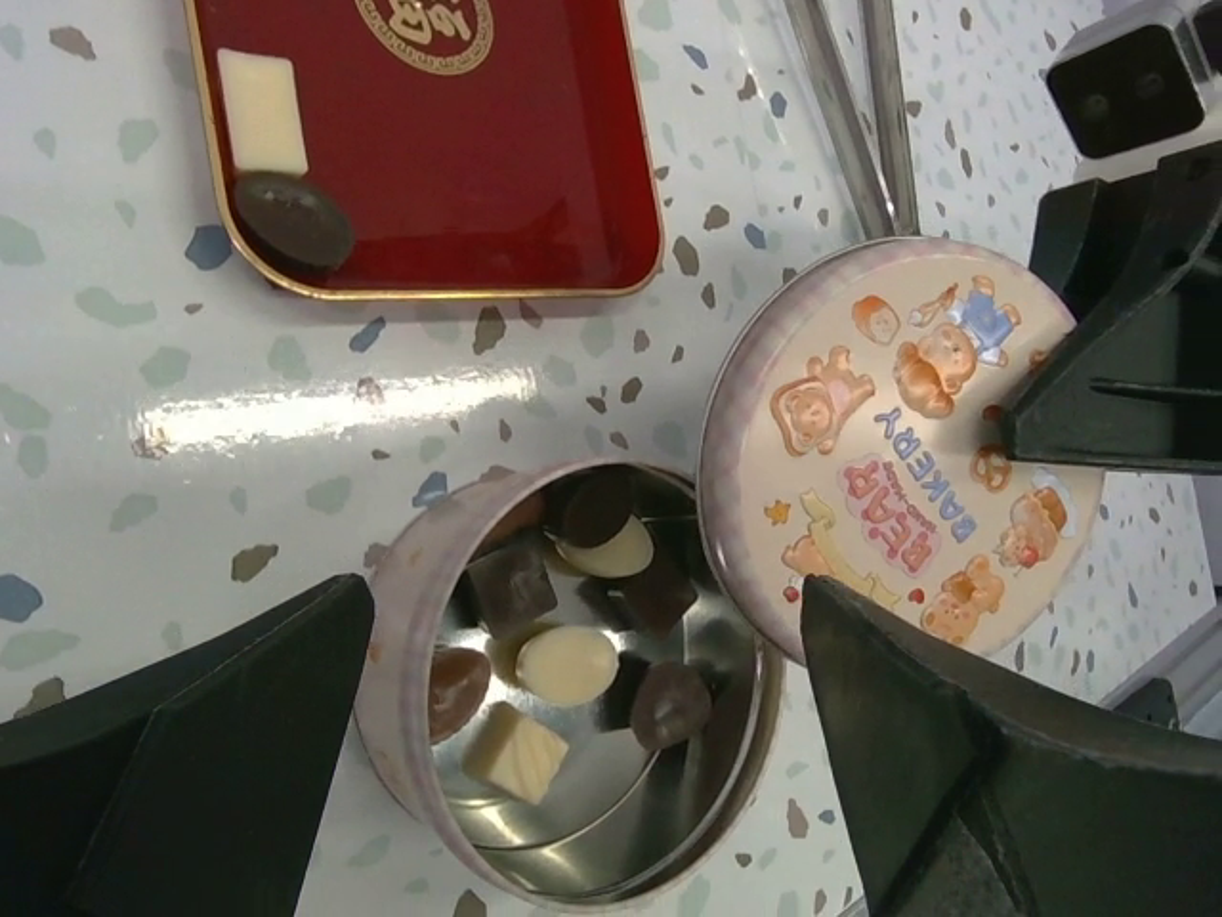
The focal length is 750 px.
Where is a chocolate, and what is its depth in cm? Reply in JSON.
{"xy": [673, 705], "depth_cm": 27.9}
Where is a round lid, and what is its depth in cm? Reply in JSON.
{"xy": [854, 467], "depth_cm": 20.4}
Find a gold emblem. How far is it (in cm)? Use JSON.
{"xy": [440, 37], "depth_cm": 28.1}
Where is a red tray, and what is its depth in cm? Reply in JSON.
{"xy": [482, 161], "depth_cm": 28.6}
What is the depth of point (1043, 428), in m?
0.203
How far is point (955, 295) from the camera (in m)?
0.207
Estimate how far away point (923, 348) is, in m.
0.206
